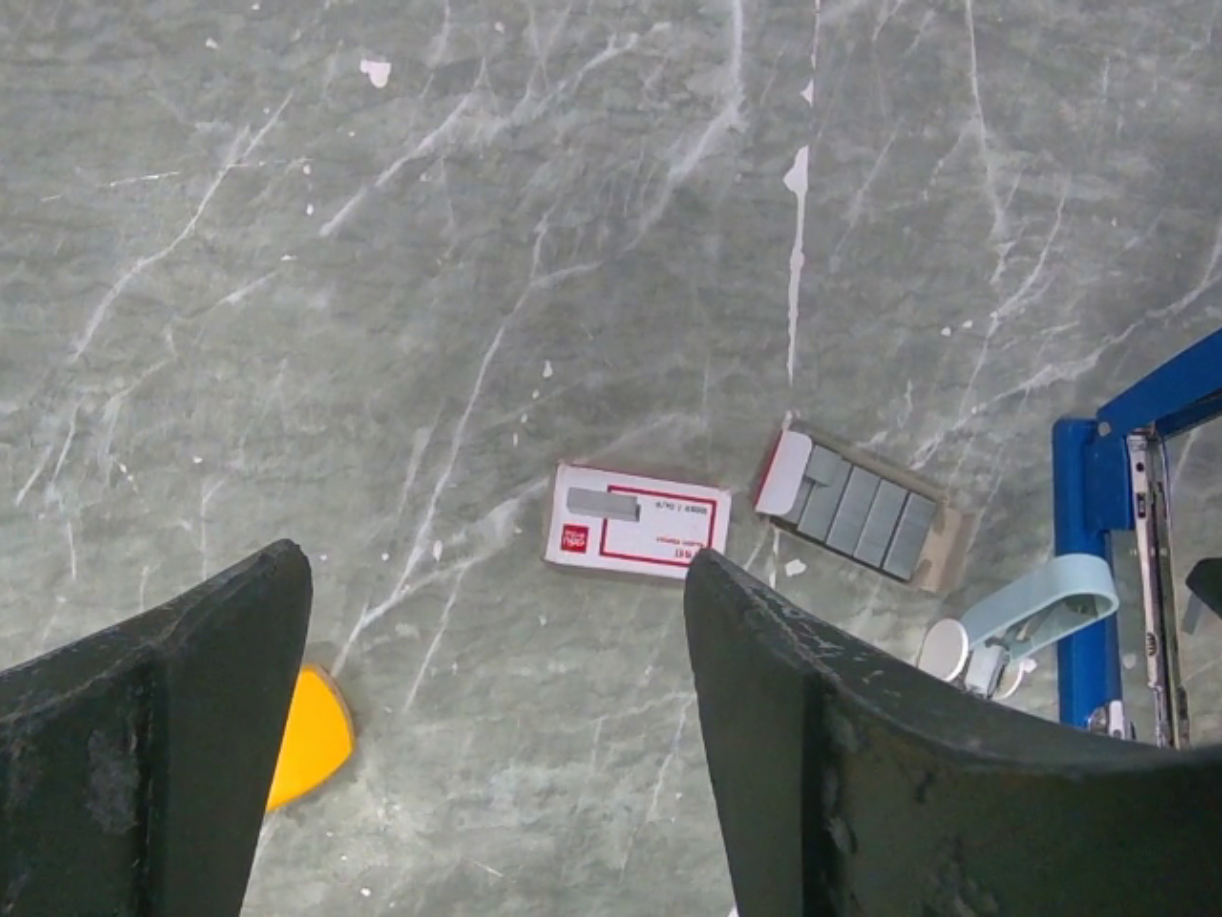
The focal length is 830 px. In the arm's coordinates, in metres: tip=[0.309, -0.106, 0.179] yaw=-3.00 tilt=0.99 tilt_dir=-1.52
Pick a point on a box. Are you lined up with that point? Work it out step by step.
Box: pixel (634, 524)
Spot straight below the gripper: (449, 551)
Offset right in the picture ≈ 0.069 m
Offset up in the picture ≈ 0.010 m
Picture right, in the arm's axes = (cos(yaw), sin(yaw)) = (cos(-3.00), sin(-3.00)) = (-0.990, -0.141)
Picture up, in the arm's axes = (-sin(yaw), cos(yaw)) = (0.141, -0.990)
Move = offset right × picture right + offset up × picture up = 0.069 × (-0.990, -0.141) + 0.010 × (0.141, -0.990) = (-0.067, -0.020) m
Goal = tip + move = (0.309, -0.106) + (-0.067, -0.020) = (0.242, -0.126) m
Distance to move = √((-0.067)² + (-0.020)²) = 0.070 m
Lined up (within 0.02 m)? 0.070 ≥ 0.02, so no
